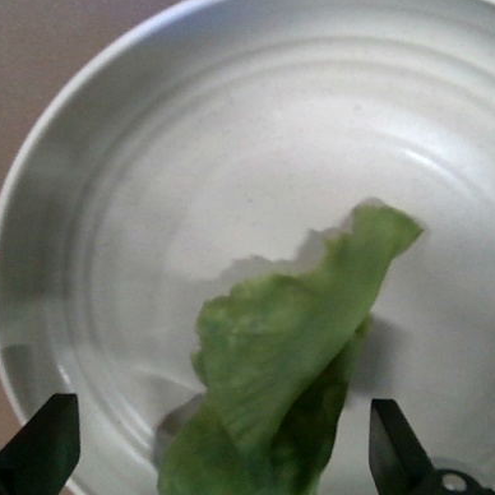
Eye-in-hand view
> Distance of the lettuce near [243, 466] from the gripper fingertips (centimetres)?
3 centimetres.
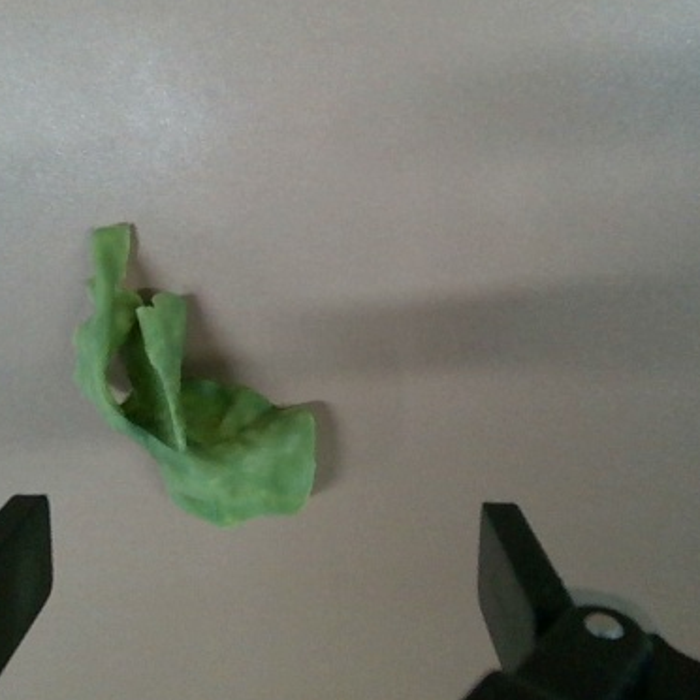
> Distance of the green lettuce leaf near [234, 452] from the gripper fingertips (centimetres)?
10 centimetres.
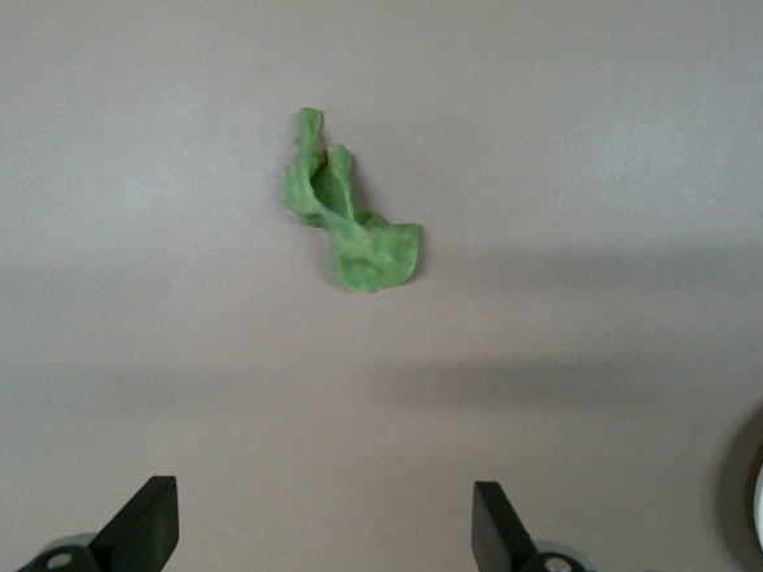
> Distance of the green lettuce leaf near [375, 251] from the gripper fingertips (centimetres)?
19 centimetres.
